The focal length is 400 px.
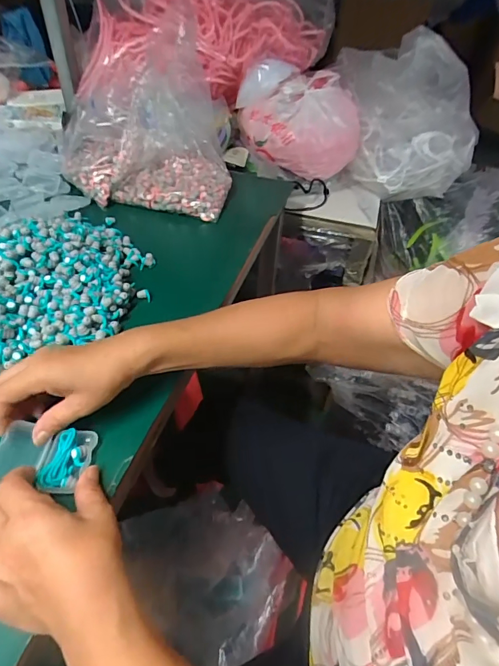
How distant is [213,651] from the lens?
2.092 ft

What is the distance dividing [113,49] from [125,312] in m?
0.624

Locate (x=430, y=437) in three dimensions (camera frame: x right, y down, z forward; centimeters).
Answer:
(12.9, 7.5, 28.4)

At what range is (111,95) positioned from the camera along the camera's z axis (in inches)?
27.92

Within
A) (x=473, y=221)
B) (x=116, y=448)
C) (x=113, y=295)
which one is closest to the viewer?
(x=116, y=448)

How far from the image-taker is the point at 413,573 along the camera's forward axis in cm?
24.0

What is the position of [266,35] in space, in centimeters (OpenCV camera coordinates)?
(3.6, -60.6, 81.2)

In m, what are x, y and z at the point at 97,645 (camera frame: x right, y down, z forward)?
(-0.086, 0.176, 0.224)

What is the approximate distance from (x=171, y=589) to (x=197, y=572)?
0.053 m

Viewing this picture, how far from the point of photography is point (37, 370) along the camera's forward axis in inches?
12.62

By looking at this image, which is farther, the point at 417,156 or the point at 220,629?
the point at 417,156

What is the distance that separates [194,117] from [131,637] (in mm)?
726

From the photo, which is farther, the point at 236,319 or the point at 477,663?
the point at 236,319

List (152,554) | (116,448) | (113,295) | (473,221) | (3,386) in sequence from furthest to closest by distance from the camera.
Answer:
(473,221) → (152,554) → (113,295) → (116,448) → (3,386)

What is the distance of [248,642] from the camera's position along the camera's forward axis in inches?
23.00

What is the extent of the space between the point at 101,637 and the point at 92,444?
15.6 cm

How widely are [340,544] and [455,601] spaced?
0.537ft

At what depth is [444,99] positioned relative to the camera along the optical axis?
2.944 ft

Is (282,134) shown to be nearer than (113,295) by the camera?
No

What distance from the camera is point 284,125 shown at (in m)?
0.785

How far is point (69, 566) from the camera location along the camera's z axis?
0.804ft

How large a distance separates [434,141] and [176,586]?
99.7 cm

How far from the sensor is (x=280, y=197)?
2.524 feet
